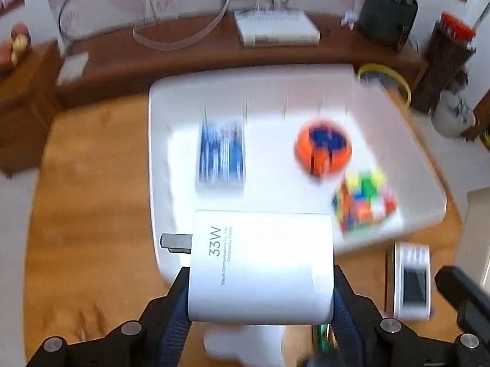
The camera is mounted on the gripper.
What width must the gripper clear to close on the white charger block at pixel x=258, y=267? Tell me briefly.

About 52 mm across.

Report the depth value at the white charger block at pixel x=258, y=267. Tell me briefly.

That's 98 mm.

Please report the distance between the lens and the white box at pixel x=278, y=99. Tell me briefly.

The depth is 379 mm.

